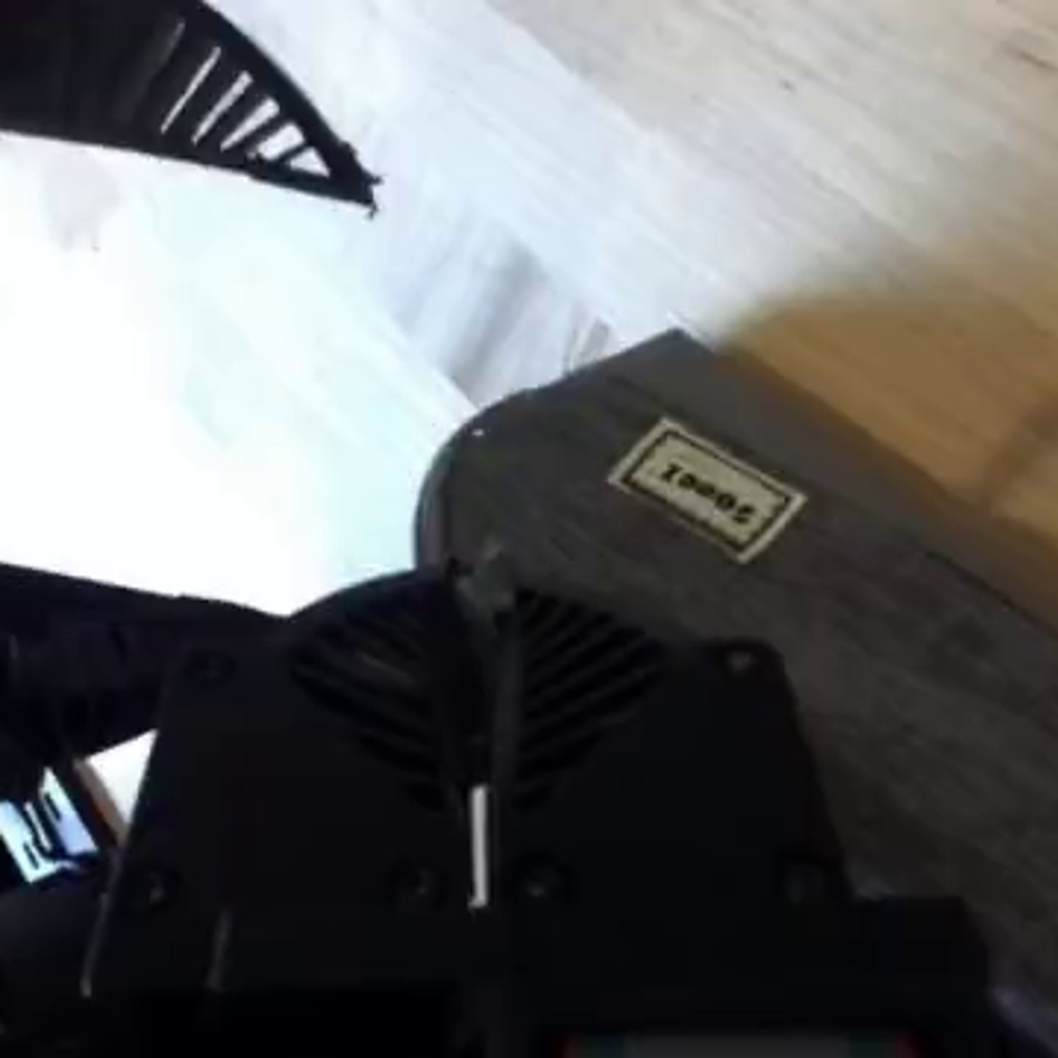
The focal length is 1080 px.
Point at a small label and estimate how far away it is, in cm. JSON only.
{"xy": [703, 486], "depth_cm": 22.6}
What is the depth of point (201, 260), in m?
0.40
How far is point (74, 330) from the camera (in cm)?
45.6
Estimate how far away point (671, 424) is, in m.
0.24
